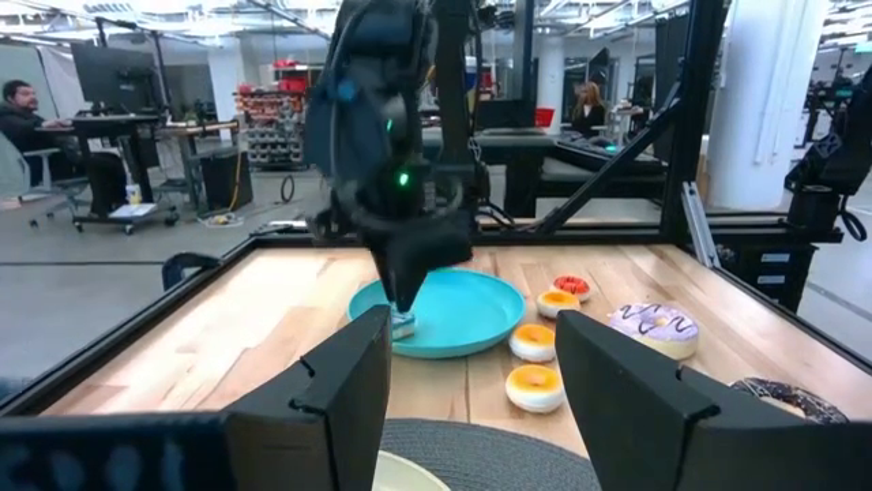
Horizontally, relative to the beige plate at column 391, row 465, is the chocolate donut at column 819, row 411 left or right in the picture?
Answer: right
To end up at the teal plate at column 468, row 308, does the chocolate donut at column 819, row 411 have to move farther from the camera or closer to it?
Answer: farther
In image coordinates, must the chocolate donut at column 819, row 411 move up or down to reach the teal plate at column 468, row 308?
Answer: up
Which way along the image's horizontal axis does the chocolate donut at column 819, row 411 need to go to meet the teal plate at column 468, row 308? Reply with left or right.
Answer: left
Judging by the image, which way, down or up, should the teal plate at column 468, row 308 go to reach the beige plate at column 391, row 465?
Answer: down
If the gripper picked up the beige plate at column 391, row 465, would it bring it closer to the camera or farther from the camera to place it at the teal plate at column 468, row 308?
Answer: farther
